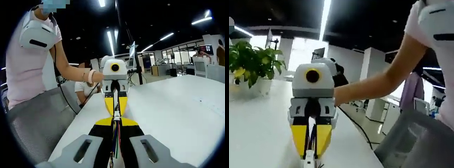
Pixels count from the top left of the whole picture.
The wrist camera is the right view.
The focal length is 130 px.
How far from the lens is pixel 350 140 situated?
1.281 feet

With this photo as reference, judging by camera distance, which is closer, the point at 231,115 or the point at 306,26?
the point at 231,115

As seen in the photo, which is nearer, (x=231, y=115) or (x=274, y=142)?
(x=274, y=142)

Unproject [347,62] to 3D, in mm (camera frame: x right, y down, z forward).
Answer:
(342, -1099, 6327)

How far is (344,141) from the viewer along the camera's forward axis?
14.57 inches

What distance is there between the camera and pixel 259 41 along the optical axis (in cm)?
515.4

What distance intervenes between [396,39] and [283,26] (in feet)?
15.648

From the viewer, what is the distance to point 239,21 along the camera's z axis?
3.810 m

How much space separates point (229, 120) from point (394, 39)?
16.616 ft

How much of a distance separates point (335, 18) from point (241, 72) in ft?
14.104

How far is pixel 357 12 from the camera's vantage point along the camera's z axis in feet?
11.301

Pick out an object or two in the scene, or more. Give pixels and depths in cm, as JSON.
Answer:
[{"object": "white plug", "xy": [308, 167], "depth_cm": 10.0}]

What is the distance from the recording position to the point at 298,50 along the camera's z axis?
226.68 inches

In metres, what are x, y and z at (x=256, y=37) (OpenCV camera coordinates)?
(-4.000, -2.638, 5.100)

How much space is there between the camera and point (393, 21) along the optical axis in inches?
130.84

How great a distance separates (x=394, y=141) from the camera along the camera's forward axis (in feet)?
1.065

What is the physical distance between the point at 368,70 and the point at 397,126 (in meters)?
5.645

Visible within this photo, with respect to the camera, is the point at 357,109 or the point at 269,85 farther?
the point at 357,109
